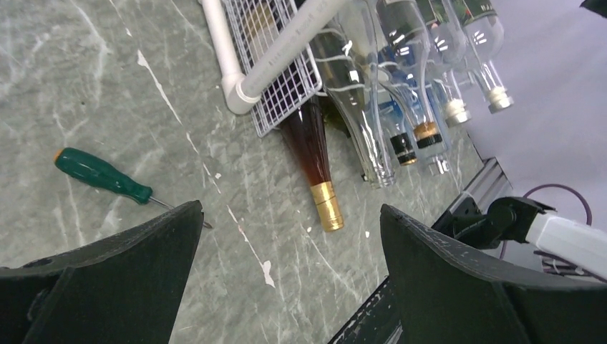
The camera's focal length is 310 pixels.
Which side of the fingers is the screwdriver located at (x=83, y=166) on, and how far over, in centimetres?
Left 20 cm
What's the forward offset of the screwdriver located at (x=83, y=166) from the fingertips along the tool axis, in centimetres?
10 cm
